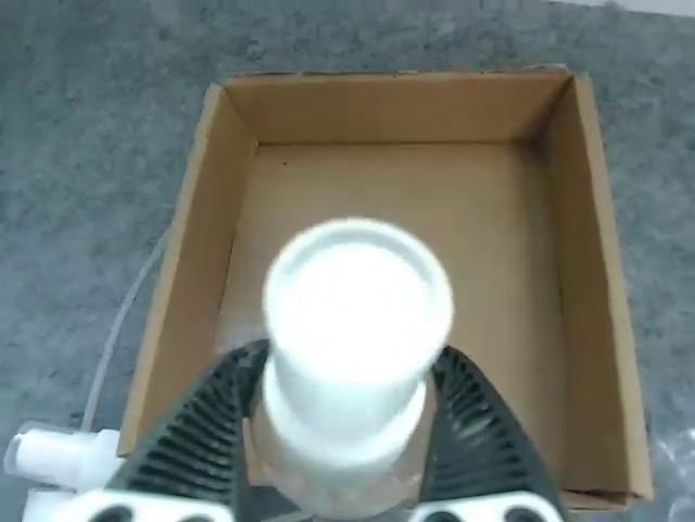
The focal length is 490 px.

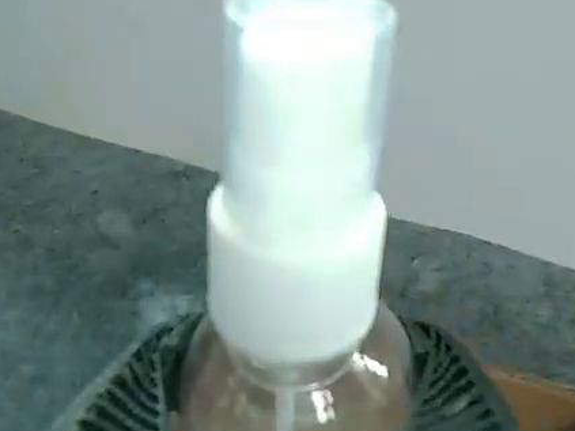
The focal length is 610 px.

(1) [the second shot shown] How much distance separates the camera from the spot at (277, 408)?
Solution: roughly 3.8in
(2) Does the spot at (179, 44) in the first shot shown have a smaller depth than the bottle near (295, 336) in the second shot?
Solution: no
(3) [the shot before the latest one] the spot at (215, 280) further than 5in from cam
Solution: yes
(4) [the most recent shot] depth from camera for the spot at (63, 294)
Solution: roughly 11.9in
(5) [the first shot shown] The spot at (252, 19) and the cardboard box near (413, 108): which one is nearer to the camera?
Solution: the cardboard box near (413, 108)
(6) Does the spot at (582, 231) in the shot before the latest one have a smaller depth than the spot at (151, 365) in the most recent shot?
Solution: no
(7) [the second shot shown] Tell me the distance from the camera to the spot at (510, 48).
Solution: roughly 9.5in
